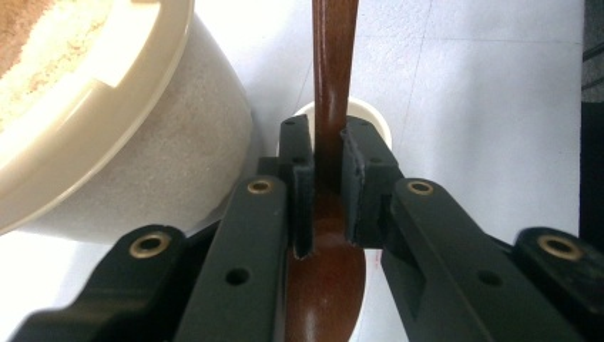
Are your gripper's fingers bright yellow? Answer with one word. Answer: No
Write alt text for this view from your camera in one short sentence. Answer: A black gripper holds a brown wooden utensil beside a cream container of pale grains.
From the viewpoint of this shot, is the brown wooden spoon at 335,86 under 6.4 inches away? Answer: yes
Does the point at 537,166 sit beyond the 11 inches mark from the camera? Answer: no
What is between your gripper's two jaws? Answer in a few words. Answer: a brown wooden utensil
